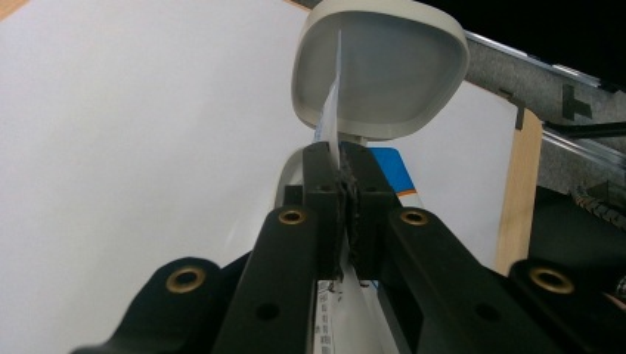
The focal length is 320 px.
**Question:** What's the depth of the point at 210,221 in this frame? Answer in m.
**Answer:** Around 0.254 metres.

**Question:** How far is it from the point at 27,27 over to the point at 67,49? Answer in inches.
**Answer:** Around 1.8 inches.

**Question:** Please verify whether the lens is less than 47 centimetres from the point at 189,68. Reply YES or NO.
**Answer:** YES.

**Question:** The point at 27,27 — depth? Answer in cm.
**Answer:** Around 30.6 centimetres.

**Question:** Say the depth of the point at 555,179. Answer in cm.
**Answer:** Around 115.7 centimetres.

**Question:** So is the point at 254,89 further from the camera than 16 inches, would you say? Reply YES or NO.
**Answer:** NO.

